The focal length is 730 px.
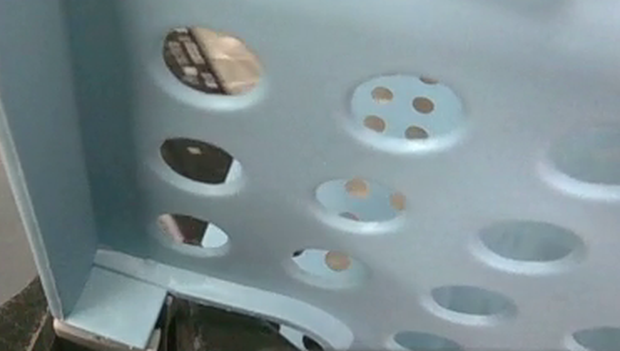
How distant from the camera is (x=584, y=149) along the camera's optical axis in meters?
0.074

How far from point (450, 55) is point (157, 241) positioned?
5.4 cm

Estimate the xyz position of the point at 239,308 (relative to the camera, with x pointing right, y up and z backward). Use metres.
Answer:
(-0.011, -0.020, -0.107)

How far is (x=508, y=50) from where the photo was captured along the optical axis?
0.064 meters

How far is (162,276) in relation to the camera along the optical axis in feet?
0.356

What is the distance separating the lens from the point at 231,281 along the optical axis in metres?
0.109

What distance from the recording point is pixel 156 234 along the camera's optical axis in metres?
0.102

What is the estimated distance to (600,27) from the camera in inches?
2.42

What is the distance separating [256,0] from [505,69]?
0.86 inches

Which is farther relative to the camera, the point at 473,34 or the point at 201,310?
the point at 201,310

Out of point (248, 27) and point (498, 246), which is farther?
point (498, 246)

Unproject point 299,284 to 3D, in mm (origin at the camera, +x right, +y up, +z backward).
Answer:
(-2, -15, -104)

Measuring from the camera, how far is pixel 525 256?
0.091m

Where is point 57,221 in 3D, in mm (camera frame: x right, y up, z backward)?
(-32, -6, -88)

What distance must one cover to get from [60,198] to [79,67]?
0.75 inches

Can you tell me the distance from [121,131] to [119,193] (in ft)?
0.045

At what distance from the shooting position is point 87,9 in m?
0.068

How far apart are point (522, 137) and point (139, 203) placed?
48 millimetres

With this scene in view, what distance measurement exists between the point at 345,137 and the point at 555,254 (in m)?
0.031

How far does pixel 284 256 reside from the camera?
0.322ft
